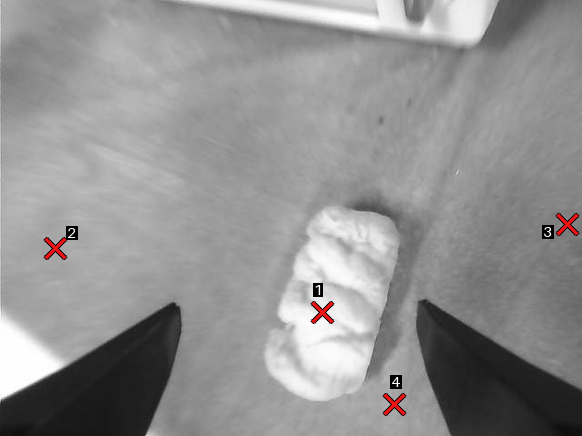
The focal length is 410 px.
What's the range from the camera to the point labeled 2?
Roughly 13.4 inches.
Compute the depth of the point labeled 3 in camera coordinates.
Estimated at 9.2 inches.
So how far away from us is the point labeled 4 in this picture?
Roughly 9.2 inches.
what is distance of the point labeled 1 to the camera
8.6 inches from the camera.
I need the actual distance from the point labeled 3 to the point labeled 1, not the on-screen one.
Just about 5.8 inches.
